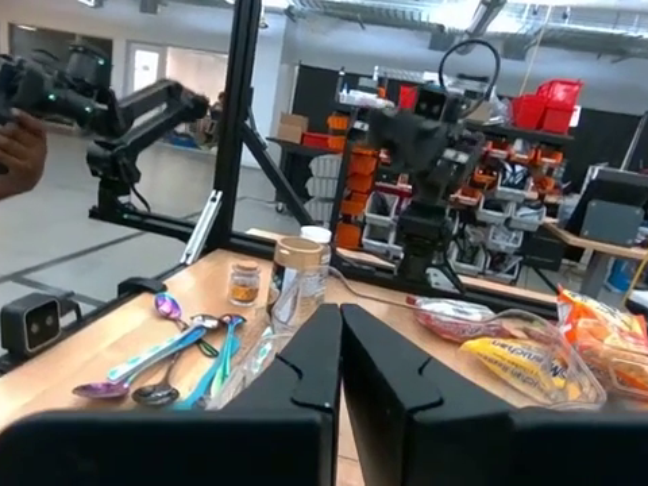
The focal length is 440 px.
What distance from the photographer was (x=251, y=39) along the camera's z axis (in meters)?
0.71

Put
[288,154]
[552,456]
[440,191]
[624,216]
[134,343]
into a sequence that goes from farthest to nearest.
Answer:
[288,154]
[624,216]
[440,191]
[134,343]
[552,456]

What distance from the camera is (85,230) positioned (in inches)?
123.81

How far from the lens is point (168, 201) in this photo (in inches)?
146.26

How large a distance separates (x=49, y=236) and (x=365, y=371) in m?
3.41

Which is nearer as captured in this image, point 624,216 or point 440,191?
point 440,191

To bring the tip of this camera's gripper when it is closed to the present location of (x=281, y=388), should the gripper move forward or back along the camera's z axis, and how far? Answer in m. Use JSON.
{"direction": "back", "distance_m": 0.046}

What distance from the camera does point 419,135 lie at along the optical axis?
547 millimetres

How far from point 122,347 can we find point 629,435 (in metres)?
0.48

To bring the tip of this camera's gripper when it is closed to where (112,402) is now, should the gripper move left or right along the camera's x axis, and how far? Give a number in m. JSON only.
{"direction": "left", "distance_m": 0.183}

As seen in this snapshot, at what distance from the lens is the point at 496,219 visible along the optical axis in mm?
2175

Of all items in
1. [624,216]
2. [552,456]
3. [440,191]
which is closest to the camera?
[552,456]

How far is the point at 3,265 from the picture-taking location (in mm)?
2344

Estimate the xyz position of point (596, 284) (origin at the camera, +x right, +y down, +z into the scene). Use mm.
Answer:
(1513, 230, 2511)

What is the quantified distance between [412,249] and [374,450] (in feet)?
2.31

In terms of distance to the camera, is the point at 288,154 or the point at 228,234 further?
the point at 288,154

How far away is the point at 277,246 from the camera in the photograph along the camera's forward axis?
0.53m

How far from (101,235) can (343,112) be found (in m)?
1.95

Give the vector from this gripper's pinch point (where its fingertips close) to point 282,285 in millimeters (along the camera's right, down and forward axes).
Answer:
(-54, 32, 413)

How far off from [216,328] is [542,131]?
2018 millimetres

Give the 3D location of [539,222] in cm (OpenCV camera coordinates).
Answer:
(104.4, -10.1, 218.1)

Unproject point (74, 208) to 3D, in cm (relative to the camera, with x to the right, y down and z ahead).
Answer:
(-215.2, -29.7, 360.3)

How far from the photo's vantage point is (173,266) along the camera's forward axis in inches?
26.69

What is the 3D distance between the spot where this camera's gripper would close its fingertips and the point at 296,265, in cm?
40.5

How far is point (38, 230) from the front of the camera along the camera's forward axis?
2970 mm

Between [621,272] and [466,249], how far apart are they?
3.690ft

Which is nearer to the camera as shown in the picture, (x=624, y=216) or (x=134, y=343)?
(x=134, y=343)
